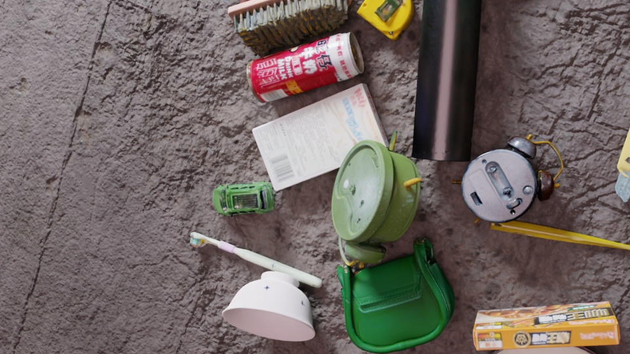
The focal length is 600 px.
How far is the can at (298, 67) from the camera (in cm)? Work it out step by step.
Endpoints: (250, 84), (361, 50)
Physical size ≈ 14.0 cm
Apparent size = √((361 - 250)² + (84 - 50)²) = 116 px
Distance from the camera = focal length · physical size / apparent size = 600 · 14.0 / 116 = 72.4 cm
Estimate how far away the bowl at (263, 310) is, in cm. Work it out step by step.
Endpoints: (222, 311), (311, 311)
Physical size ≈ 11.3 cm
Apparent size = 311 - 222 = 89 px
Distance from the camera = focal length · physical size / apparent size = 600 · 11.3 / 89 = 76.2 cm
